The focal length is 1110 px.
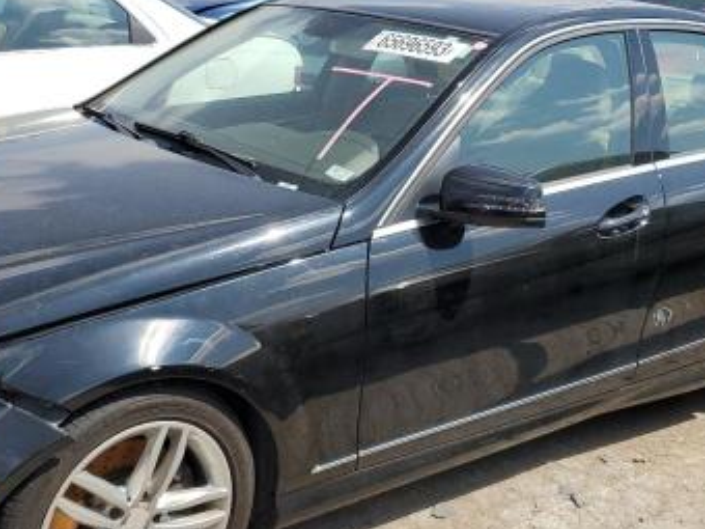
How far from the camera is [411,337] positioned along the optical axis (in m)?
3.21

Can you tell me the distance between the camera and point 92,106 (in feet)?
13.4

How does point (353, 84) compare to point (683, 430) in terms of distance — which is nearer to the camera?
point (353, 84)

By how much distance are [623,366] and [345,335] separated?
1338mm

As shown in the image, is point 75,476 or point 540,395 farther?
point 540,395

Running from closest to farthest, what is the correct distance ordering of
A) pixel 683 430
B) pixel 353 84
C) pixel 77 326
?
pixel 77 326, pixel 353 84, pixel 683 430

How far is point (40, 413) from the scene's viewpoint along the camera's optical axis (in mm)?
2496

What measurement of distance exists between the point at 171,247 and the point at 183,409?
1.37ft

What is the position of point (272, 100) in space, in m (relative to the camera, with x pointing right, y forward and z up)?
(-0.27, 3.79, 0.56)

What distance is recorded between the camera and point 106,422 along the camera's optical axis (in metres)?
2.60

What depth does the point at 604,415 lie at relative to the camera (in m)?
4.66

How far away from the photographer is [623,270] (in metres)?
3.76

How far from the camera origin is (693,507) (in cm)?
400

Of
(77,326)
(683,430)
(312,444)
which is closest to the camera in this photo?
(77,326)

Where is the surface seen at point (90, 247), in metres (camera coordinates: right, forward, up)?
(-0.67, 2.77, 0.04)

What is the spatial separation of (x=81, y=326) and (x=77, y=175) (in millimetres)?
805

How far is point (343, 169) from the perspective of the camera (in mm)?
3277

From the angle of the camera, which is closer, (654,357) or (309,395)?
(309,395)

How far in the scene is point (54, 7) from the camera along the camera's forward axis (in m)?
5.99

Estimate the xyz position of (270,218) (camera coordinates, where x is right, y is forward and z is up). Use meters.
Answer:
(-0.22, 3.02, 0.12)

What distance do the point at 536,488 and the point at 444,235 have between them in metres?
1.23

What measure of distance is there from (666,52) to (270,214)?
1.82 meters

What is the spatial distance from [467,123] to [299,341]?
906mm
